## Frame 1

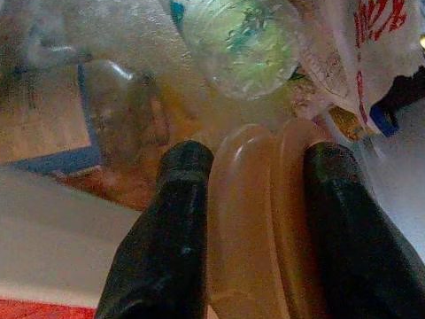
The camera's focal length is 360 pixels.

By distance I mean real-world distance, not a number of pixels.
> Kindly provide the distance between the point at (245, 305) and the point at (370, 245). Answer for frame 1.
2.9 centimeters
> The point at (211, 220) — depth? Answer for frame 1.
8.4 centimeters
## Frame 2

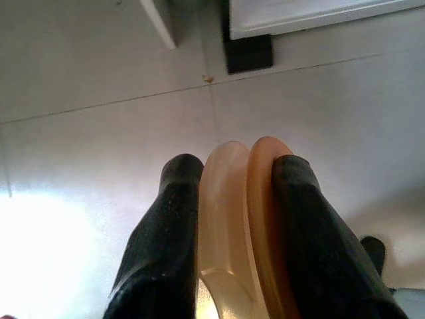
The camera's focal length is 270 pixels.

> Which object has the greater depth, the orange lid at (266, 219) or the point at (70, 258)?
the point at (70, 258)
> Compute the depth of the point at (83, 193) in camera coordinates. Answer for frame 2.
71.2 centimeters
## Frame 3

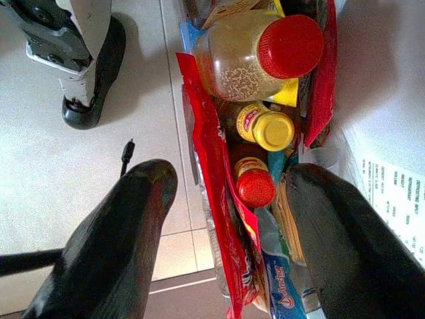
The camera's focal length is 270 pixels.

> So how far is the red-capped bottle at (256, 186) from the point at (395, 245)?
14.3 centimeters
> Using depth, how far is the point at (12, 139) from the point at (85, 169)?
15.1 centimeters
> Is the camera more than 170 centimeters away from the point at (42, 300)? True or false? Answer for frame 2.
false
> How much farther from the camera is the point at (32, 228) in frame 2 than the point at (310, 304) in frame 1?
66.4 centimeters
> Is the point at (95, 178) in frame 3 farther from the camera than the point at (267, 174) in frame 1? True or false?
true
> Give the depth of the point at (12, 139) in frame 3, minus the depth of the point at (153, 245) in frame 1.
48.9 centimeters
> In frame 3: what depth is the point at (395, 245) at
6.0 centimeters
